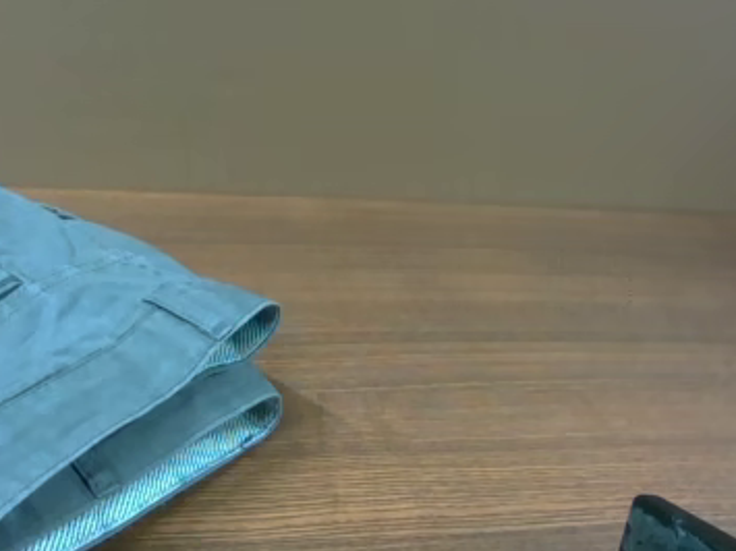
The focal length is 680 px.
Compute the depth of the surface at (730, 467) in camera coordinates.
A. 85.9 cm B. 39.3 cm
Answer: B
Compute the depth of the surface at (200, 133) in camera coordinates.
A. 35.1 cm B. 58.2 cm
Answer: B
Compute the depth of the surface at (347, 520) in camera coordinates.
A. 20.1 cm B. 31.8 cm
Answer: B
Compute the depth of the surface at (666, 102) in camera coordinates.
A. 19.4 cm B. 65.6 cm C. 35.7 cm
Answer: B
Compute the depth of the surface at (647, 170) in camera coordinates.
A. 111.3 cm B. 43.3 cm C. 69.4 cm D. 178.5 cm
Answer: C
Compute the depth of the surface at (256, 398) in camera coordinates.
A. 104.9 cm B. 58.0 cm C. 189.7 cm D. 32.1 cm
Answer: D
